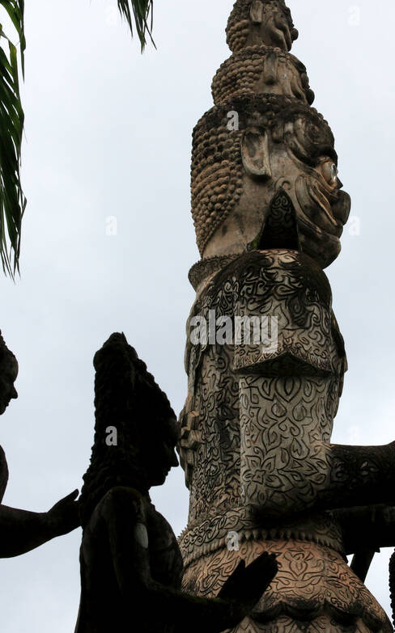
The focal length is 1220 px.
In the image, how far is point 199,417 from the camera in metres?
6.90

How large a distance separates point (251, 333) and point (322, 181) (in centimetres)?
153

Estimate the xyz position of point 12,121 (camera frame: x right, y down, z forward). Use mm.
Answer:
(-790, -833, 5294)

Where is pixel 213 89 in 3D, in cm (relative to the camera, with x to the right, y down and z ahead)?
(11, -157, 852)

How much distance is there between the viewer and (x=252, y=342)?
21.3 ft

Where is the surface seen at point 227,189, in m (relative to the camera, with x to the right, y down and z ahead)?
(0.19, -0.79, 7.61)

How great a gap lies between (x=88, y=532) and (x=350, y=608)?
7.99 feet

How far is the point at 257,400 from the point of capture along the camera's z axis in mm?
6383

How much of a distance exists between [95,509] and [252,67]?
5060 millimetres

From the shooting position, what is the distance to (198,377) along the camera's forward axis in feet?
22.9

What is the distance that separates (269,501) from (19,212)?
1998 mm

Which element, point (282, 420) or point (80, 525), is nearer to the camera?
point (80, 525)

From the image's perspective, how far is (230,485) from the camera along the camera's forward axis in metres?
6.55

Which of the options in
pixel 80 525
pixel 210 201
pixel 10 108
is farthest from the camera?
pixel 210 201

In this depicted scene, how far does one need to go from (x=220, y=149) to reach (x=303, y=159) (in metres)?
0.53

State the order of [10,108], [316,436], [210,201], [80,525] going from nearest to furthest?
[80,525] → [10,108] → [316,436] → [210,201]

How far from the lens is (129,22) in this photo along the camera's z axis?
5475mm

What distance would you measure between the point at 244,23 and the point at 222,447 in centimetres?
353

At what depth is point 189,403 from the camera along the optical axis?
23.2 ft

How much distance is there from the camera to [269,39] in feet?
28.9

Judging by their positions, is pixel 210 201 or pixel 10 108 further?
pixel 210 201

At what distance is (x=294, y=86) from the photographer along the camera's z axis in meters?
8.29

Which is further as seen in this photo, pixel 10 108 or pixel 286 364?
pixel 286 364
